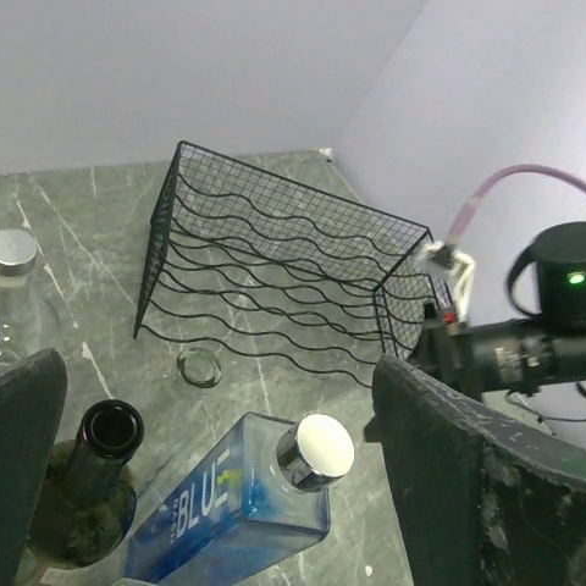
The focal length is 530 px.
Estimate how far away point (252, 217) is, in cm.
83.8
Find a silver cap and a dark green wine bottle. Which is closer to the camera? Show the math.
Silver cap: at (316, 444), depth ~ 25.5 cm
Dark green wine bottle: at (82, 519), depth ~ 30.1 cm
Compare the depths: 25.5 < 30.1
Closer: silver cap
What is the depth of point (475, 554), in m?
0.084
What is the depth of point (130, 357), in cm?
60.5
